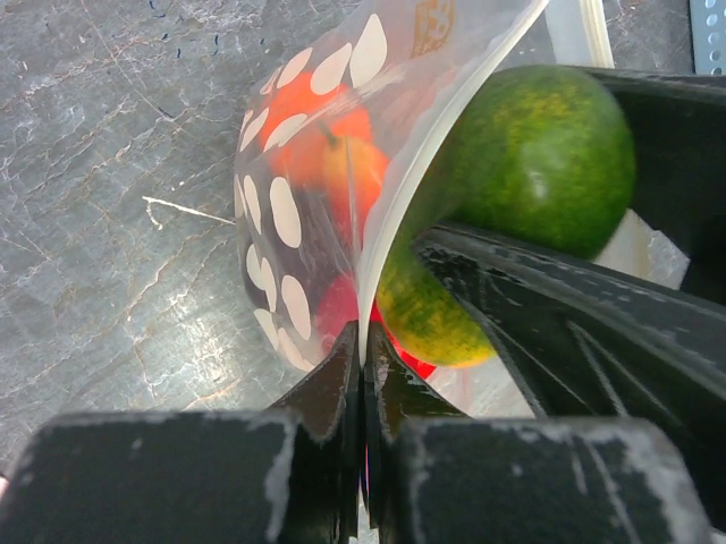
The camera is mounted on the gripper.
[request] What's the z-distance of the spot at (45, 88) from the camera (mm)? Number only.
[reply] 290
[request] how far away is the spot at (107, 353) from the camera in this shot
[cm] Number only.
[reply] 31.1
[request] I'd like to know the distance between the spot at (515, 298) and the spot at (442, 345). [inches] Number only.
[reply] 2.2
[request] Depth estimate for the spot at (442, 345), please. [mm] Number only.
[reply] 147
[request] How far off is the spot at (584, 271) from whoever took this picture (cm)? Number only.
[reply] 8.5
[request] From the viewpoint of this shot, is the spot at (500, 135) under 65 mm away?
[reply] nope
